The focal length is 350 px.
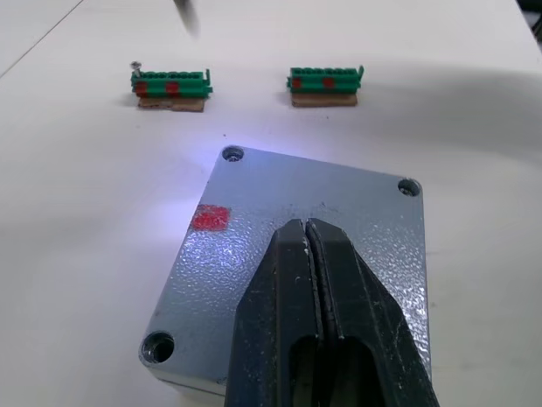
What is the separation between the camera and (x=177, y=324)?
8.9cm

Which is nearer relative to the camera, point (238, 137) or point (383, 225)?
point (383, 225)

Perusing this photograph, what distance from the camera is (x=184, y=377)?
84 millimetres

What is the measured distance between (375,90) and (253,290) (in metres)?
0.196

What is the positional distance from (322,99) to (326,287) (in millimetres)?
171

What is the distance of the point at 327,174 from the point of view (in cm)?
12.1

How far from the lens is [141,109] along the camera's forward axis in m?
0.207

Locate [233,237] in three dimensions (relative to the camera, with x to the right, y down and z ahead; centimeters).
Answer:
(-1.1, 1.0, 10.5)

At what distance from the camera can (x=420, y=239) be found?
108 mm

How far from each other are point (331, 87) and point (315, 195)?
0.397 ft

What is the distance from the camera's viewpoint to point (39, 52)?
23.3 centimetres

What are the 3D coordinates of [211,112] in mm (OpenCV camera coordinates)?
(-37, -56, 209)

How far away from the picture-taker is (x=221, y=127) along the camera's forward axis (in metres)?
0.202

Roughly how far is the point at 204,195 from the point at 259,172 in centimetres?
2.0

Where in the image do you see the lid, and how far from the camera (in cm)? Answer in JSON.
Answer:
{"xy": [253, 231], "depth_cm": 10.6}

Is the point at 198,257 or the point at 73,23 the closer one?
the point at 198,257

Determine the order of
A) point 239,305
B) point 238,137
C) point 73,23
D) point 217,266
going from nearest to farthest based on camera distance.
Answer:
point 239,305 < point 217,266 < point 238,137 < point 73,23

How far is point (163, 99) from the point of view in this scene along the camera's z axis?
20.8cm
